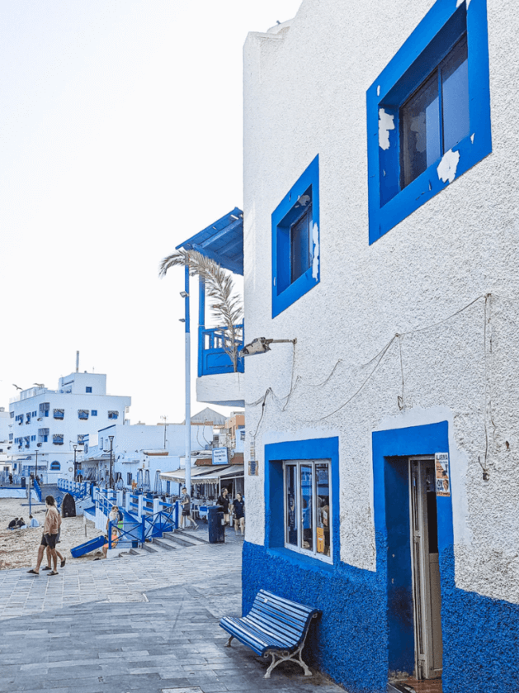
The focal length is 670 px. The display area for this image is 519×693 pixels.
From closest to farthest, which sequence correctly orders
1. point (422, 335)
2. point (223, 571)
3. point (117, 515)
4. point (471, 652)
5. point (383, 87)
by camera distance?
1. point (471, 652)
2. point (422, 335)
3. point (383, 87)
4. point (223, 571)
5. point (117, 515)

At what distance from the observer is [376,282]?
20.7 ft

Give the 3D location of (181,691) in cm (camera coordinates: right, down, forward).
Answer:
(-75, 334, 635)

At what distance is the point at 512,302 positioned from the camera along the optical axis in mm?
4295

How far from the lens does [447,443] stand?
493cm

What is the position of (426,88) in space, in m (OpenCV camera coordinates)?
(1.50, -2.32, 6.12)

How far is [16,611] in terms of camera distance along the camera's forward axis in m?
9.96

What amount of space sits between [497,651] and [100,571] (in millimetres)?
11579

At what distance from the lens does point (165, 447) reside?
2344 inches

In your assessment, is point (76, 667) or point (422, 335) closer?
point (422, 335)

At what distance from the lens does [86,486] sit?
45684mm

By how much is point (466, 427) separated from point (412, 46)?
336cm

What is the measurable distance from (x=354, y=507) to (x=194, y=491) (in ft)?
93.3

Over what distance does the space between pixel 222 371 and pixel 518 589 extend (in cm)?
1101

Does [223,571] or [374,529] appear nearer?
[374,529]

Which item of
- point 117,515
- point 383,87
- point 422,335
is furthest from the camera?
point 117,515

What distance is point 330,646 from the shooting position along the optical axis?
6.92 meters

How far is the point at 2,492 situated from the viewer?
2327 inches

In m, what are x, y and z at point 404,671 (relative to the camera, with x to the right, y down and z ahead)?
(1.27, 2.83, 5.76)

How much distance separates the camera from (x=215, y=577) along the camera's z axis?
43.8 ft

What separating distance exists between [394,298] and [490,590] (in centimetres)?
256

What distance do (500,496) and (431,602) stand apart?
82.7 inches

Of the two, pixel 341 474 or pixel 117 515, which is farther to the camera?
pixel 117 515
